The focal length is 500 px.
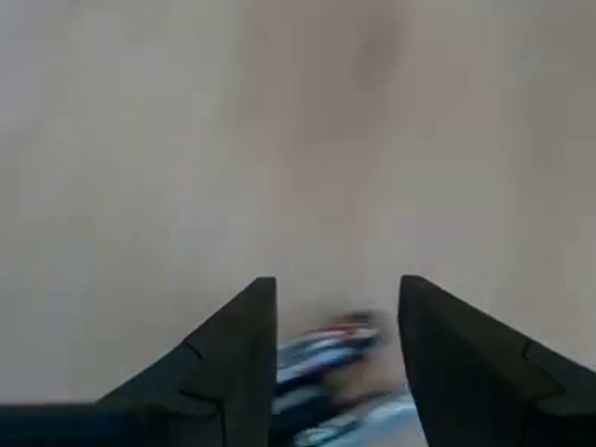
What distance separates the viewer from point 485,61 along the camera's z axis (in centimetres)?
16.7

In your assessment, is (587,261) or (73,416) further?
(587,261)

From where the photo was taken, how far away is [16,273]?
12.3 cm

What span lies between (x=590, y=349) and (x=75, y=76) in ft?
0.563

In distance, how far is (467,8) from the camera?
0.170 meters

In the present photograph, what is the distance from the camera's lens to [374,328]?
0.459ft

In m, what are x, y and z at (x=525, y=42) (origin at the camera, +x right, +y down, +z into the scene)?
(0.078, -0.062, 0.173)

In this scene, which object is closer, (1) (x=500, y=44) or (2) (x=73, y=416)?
(2) (x=73, y=416)

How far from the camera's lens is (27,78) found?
13.1cm

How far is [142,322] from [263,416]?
56 millimetres

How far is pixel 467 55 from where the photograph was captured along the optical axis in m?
0.166

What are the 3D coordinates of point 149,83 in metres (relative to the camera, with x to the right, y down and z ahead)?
(-0.041, -0.039, 0.139)

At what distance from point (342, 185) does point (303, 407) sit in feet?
0.203

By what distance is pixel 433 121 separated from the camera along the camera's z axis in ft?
0.517

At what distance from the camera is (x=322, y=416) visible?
127 millimetres

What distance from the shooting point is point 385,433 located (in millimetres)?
135

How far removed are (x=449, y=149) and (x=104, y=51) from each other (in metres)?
0.105

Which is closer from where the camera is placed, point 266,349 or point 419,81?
point 266,349

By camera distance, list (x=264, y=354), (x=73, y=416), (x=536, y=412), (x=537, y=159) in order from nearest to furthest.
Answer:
(x=73, y=416), (x=536, y=412), (x=264, y=354), (x=537, y=159)

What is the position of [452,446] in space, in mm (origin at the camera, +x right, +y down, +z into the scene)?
(25, 35, 80)

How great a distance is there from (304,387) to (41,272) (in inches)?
2.85

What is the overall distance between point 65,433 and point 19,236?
106 millimetres

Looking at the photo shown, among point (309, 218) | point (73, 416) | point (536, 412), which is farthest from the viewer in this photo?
point (309, 218)
